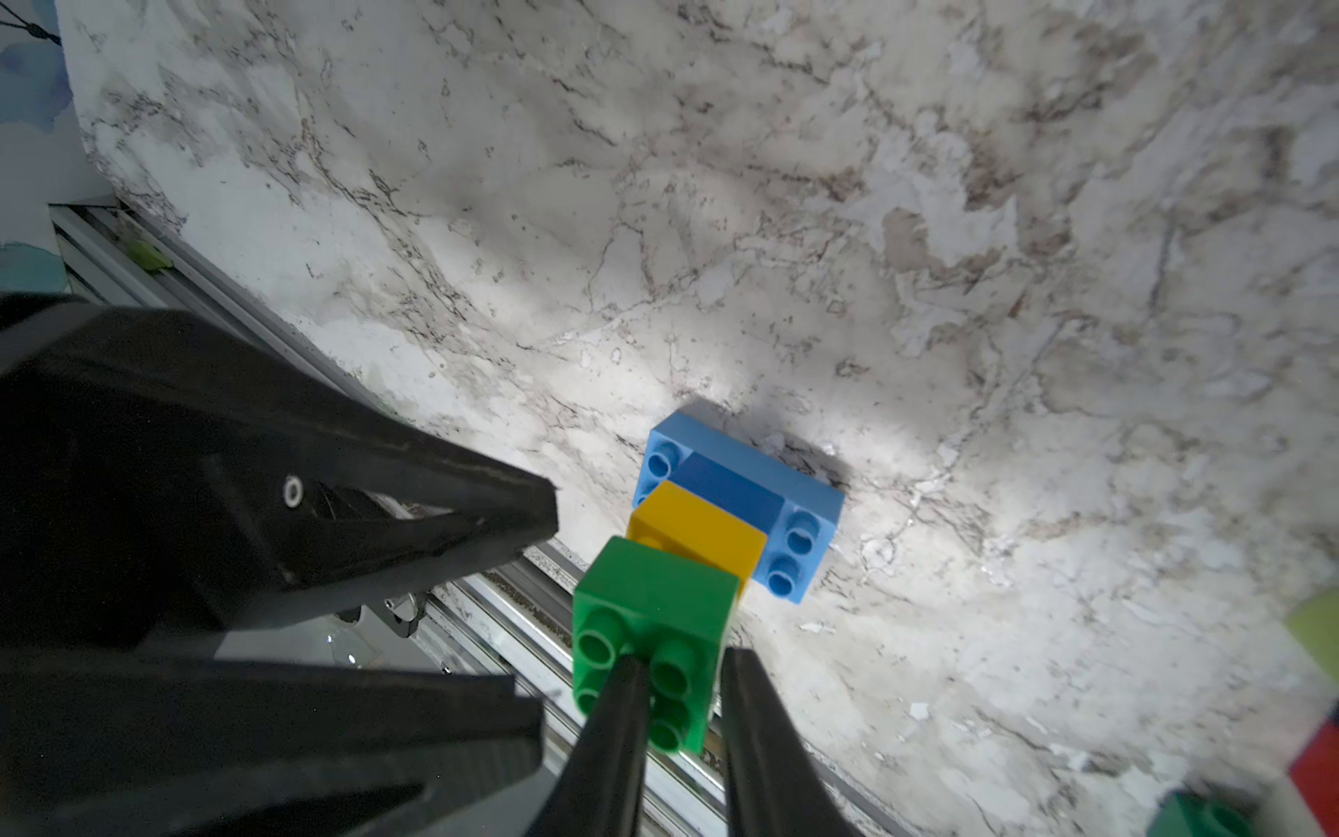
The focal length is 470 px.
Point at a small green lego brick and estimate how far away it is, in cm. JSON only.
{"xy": [653, 602], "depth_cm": 8.7}
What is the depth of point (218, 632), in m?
0.094
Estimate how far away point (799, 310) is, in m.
0.140
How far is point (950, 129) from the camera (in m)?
0.112
